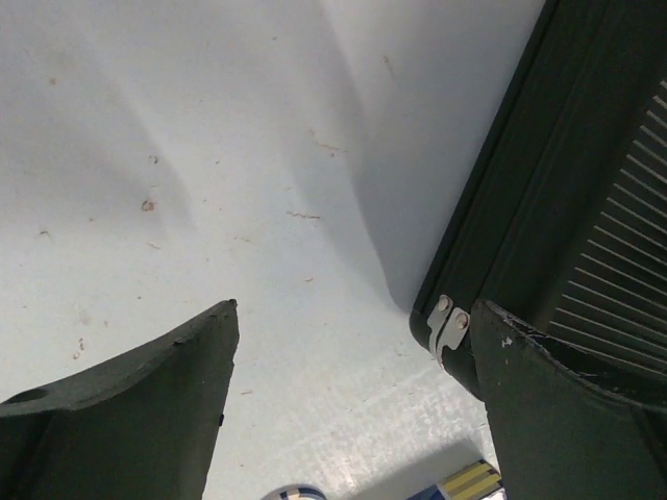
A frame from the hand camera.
Query: how about the silver bracket seen at (448, 328), is it farther than 78 millimeters from the camera
Write 1 for yes and 0 for no.
Result: 1
Query: Which is closer to where the photo was taken from, the spot at (393, 408) or the spot at (416, 52)?
Result: The spot at (416, 52).
Query: distance camera the spot at (312, 249)
A rough figure will do.
Result: 183 millimeters.
